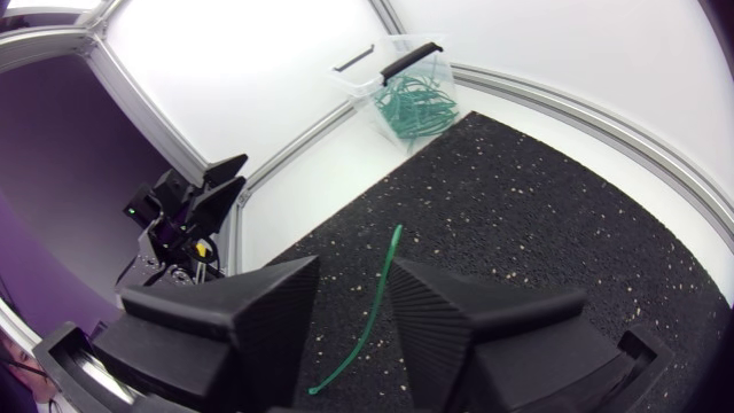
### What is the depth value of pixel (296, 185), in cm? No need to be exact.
around 65 cm

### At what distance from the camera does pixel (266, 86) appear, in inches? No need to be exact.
around 26 in

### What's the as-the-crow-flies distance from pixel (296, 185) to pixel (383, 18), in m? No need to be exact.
around 0.54 m

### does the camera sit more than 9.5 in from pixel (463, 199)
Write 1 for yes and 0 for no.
1

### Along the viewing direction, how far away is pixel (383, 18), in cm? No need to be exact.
around 64 cm

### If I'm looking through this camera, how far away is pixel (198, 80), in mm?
around 587 mm

